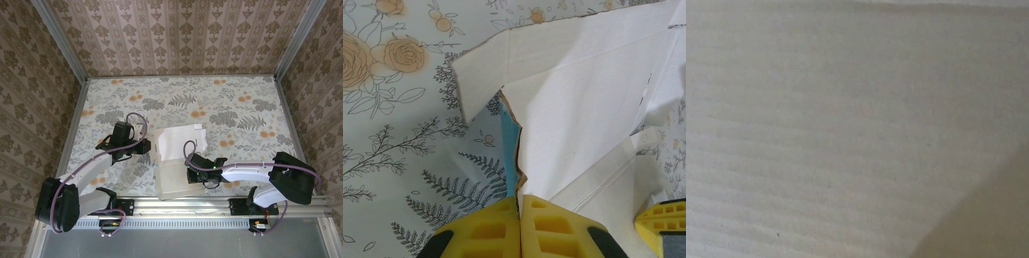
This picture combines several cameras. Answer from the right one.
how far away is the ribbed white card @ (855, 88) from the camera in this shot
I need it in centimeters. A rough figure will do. 9 cm.
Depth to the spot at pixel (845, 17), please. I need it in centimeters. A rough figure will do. 9 cm.
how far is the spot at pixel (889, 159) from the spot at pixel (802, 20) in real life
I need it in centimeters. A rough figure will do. 4 cm.
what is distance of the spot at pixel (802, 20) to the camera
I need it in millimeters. 92 mm.
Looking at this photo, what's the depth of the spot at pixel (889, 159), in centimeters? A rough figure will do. 9 cm.
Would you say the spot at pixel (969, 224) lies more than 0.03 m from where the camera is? Yes.
